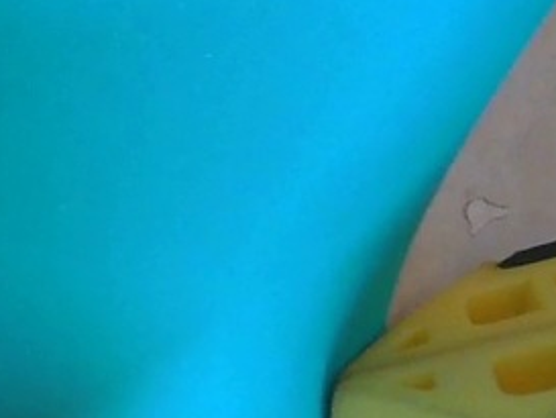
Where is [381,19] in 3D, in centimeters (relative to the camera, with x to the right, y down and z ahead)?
(1.4, -2.6, 11.8)

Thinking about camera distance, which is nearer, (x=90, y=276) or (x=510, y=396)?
(x=90, y=276)

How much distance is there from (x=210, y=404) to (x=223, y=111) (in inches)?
1.45

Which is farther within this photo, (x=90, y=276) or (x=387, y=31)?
(x=387, y=31)

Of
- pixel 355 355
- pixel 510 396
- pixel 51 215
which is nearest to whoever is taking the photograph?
pixel 51 215

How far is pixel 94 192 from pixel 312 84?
0.123ft

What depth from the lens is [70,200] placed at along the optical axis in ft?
0.260

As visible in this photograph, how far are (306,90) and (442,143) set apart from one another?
4.1cm

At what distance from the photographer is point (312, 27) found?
106mm

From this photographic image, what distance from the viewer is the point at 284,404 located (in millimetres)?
115

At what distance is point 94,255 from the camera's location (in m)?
0.083

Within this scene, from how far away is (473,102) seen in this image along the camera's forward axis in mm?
146

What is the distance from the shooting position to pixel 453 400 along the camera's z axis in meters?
0.108

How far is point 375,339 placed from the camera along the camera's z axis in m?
0.133

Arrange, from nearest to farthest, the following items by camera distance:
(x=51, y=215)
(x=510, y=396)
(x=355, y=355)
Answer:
(x=51, y=215) < (x=510, y=396) < (x=355, y=355)

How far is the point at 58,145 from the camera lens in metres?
0.077

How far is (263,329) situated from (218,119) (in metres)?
0.030

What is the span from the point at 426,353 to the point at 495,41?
5.8 cm

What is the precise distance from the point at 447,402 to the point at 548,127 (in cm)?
8.2

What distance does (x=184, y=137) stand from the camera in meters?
0.091

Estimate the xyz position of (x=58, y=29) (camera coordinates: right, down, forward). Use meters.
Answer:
(-0.021, -0.017, 0.076)

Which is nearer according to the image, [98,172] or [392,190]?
[98,172]

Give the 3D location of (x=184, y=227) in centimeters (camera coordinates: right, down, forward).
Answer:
(-1.1, 0.2, 9.2)
